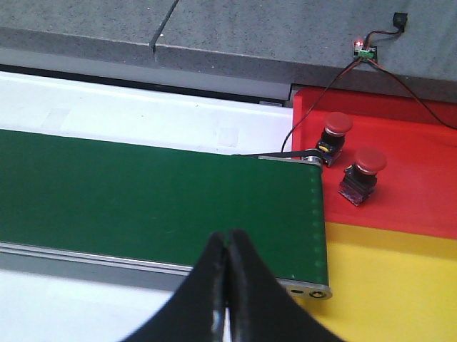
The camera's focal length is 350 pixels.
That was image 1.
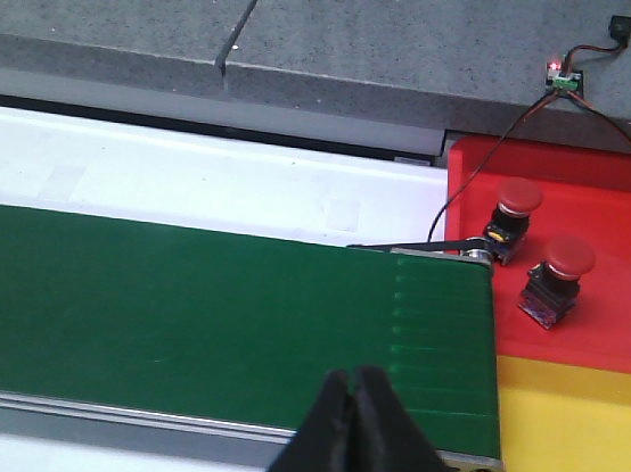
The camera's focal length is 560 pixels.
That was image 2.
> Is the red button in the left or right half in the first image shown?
right
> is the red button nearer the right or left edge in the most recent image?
right
